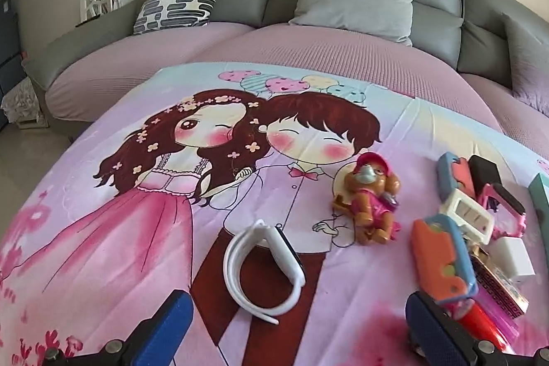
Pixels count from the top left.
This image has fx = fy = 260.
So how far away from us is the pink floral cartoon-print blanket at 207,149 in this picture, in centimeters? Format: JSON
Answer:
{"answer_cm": 23.2}
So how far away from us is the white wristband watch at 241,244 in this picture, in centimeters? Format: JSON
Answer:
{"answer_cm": 15.7}
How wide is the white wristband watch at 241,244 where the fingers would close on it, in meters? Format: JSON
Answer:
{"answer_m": 0.046}
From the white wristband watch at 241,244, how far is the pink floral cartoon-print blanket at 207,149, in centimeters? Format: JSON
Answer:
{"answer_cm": 12.6}
